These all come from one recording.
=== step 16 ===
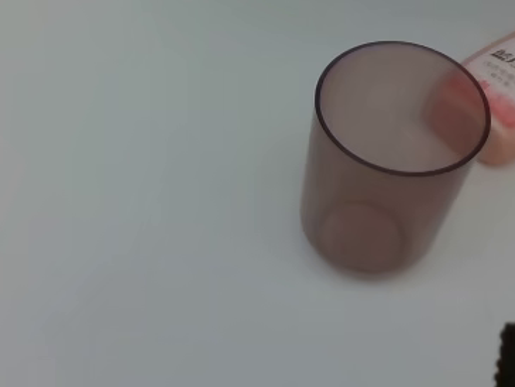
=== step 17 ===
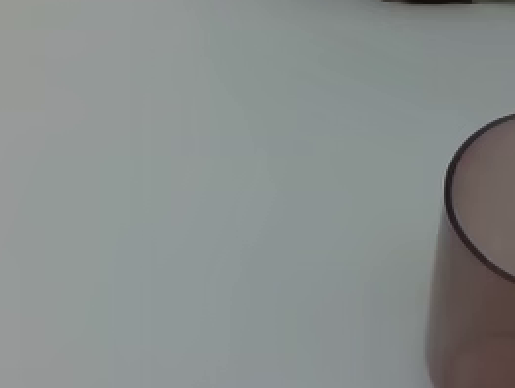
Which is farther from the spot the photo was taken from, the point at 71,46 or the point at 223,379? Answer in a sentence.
The point at 71,46 is further.
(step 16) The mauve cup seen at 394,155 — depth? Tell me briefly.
Close to 38.6 centimeters.
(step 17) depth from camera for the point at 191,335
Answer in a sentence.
I'd say 41.5 centimeters.
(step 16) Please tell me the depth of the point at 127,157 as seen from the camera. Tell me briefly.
Estimated at 43.0 centimeters.
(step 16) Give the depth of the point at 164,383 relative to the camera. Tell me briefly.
Close to 36.4 centimeters.
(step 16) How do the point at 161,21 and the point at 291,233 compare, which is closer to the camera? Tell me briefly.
the point at 291,233
